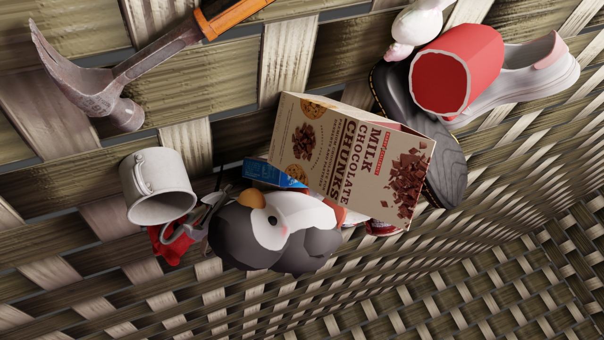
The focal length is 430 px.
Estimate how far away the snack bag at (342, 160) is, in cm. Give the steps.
Opposite edges: (272, 130), (423, 184)
Real span ≈ 18.3 cm
Span in the image = √((423 − 272)² + (184 − 130)²) = 160 px
Depth = focal length × real span / span in the image = 430 × 18.3 / 160 = 49.2 cm
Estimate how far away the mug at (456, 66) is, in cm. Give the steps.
Opposite edges: (417, 105), (495, 29)
Real span ≈ 13.8 cm
Span in the image = √((495 − 417)² + (105 − 29)²) = 109 px
Depth = focal length × real span / span in the image = 430 × 13.8 / 109 = 54.4 cm
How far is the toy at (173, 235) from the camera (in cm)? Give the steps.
Opposite edges: (147, 232), (207, 207)
Real span ≈ 10.3 cm
Span in the image = √((207 − 147)² + (232 − 207)²) = 65 px
Depth = focal length × real span / span in the image = 430 × 10.3 / 65 = 68.1 cm
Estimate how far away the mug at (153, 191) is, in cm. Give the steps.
Opposite edges: (142, 149), (167, 222)
Real span ≈ 9.5 cm
Span in the image = √((167 − 142)² + (222 − 149)²) = 77 px
Depth = focal length × real span / span in the image = 430 × 9.5 / 77 = 53.1 cm
